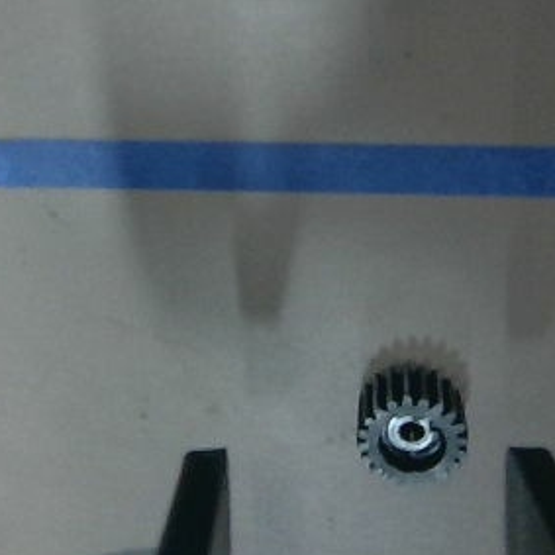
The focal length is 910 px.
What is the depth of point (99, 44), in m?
0.165
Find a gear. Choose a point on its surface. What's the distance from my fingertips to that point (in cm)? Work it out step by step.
Where the fingertips would meet: at (366, 500), depth ≈ 16.0 cm
Gear: at (410, 430), depth ≈ 18.2 cm
Ahead = object depth - fingertip depth = 18.2 - 16.0 = 2.2 cm
Right of the fingertips ≈ 1.1 cm
Down from the fingertips ≈ -0.6 cm
Total distance = √(ahead² + right² + down²) = √(2.2² + 1.1² + (-0.6)²) = 2.5 cm
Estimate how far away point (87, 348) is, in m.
0.188
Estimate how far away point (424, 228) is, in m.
0.173
